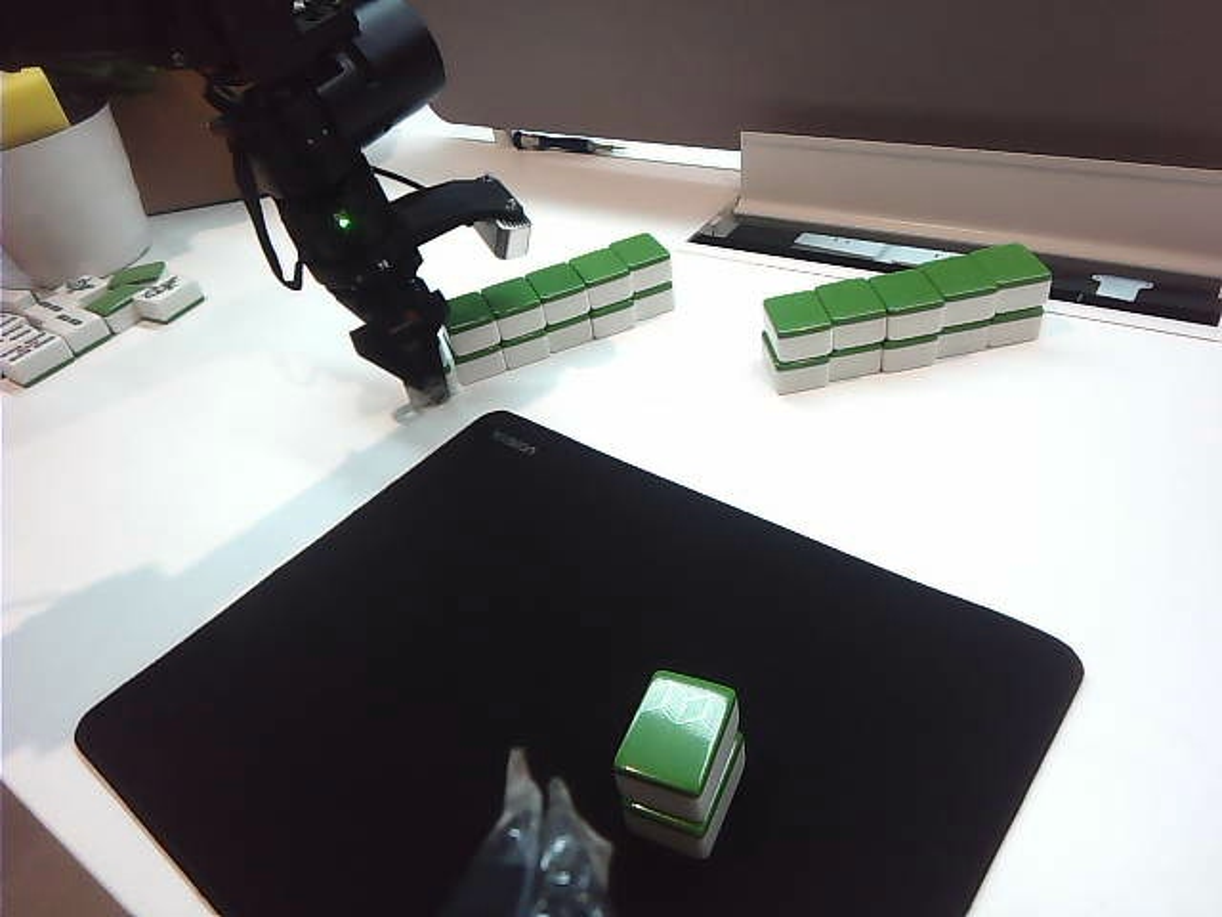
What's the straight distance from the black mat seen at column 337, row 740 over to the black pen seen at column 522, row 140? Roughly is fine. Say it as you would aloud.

seventy-three centimetres

